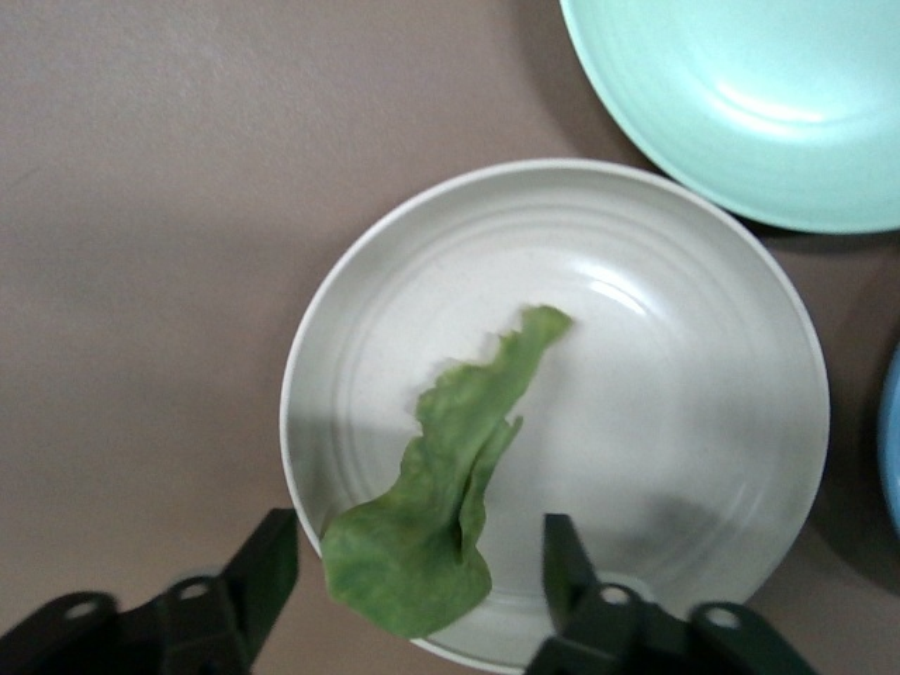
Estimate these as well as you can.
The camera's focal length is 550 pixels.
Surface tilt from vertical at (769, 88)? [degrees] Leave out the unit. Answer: 89
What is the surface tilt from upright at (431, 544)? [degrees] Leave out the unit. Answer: 71
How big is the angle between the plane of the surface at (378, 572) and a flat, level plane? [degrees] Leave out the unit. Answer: 15
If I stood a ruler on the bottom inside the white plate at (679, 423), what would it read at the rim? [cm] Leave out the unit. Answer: 2
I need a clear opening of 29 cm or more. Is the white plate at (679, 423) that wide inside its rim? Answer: Nope.
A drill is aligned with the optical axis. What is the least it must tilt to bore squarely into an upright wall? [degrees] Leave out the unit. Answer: 79
